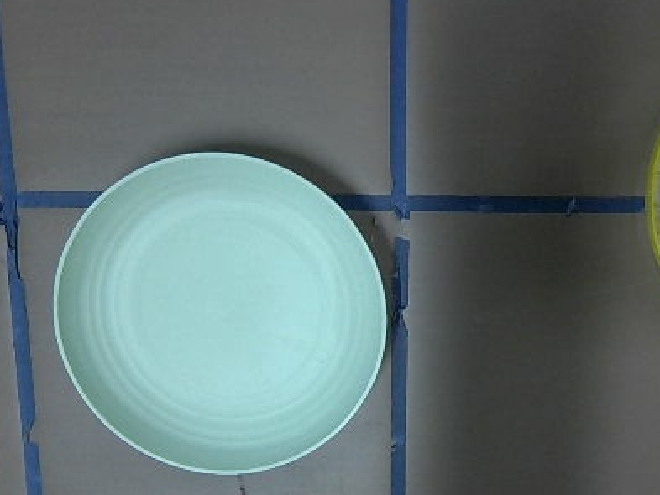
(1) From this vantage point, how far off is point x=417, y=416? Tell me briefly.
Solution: Estimated at 0.504 meters.
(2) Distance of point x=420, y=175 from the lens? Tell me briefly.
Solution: Roughly 0.478 meters from the viewpoint.
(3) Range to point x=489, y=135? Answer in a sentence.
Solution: Point x=489, y=135 sits about 0.470 meters away.
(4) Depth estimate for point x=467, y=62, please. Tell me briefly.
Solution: Estimated at 0.464 meters.
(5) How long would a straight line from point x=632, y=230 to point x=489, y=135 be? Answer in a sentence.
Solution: The distance is about 0.108 meters.
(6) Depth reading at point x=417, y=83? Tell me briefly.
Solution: About 0.470 meters.
